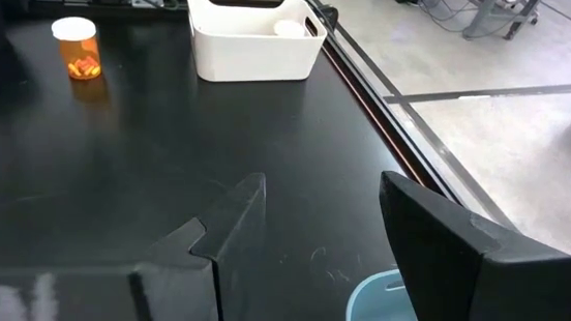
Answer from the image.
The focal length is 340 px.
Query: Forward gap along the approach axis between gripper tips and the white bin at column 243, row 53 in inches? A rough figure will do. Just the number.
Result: 15
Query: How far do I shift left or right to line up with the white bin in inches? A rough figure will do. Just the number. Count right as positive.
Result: -3
